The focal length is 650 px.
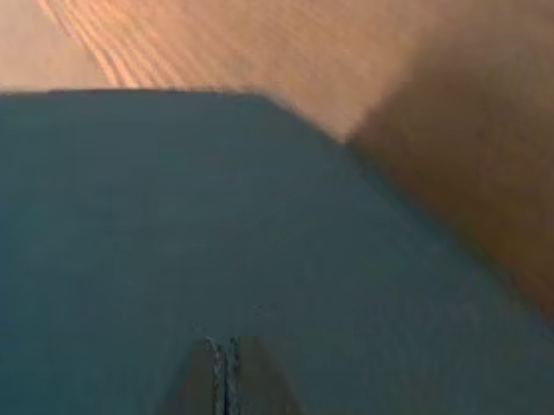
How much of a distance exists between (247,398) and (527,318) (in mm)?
247

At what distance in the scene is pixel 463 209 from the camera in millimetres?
334

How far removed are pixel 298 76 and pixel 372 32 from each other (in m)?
0.056

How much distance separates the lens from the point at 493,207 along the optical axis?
1.068 feet

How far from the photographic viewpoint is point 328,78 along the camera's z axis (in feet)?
1.328

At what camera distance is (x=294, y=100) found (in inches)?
16.51

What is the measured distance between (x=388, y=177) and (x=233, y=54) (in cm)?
16.6

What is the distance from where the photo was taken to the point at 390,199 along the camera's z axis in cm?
34.6

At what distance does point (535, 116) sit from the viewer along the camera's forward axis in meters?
0.323

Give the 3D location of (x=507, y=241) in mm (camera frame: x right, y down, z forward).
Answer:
(108, 15, 319)

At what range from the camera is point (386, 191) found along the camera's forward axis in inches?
13.83

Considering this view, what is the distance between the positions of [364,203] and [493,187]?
0.208ft

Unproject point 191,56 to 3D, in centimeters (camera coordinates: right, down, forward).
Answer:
(-6.7, -11.8, 49.1)

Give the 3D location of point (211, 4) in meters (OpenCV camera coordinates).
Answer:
(-0.051, -0.159, 0.492)

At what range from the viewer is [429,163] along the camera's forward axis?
1.151ft

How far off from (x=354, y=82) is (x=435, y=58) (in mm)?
52

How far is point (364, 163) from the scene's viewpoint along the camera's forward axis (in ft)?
1.219
